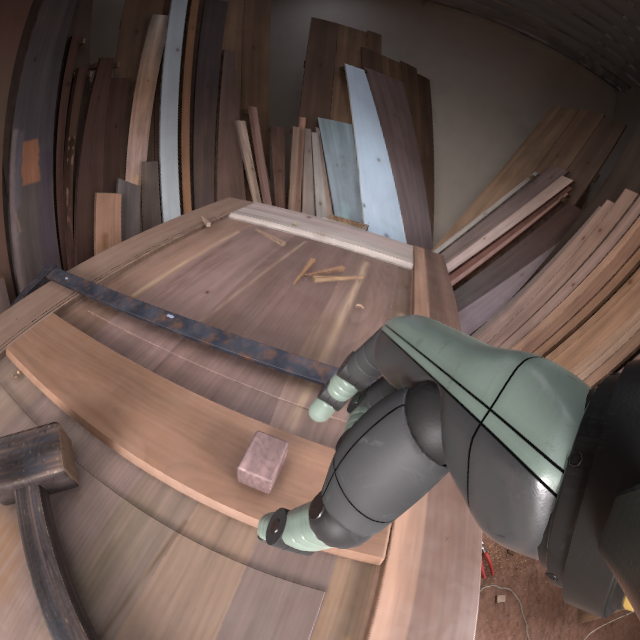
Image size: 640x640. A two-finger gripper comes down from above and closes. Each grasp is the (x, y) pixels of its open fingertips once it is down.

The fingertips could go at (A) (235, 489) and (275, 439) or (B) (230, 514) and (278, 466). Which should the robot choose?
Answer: A

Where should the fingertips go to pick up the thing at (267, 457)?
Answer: [[236, 456], [289, 477]]

